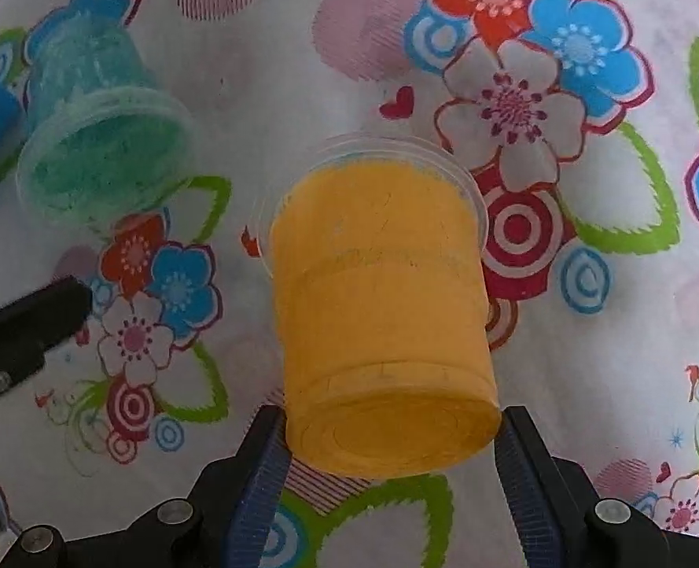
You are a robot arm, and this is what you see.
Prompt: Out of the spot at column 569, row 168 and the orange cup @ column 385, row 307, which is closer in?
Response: The closer one is the orange cup @ column 385, row 307.

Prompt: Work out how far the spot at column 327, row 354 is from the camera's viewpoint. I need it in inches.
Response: 4.0 inches, roughly.

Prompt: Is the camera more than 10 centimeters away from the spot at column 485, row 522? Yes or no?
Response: yes

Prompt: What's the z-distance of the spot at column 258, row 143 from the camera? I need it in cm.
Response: The depth is 20.3 centimeters.

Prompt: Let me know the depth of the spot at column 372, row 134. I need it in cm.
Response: That's 19.8 centimeters.

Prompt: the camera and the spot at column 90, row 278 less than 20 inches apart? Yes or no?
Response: yes

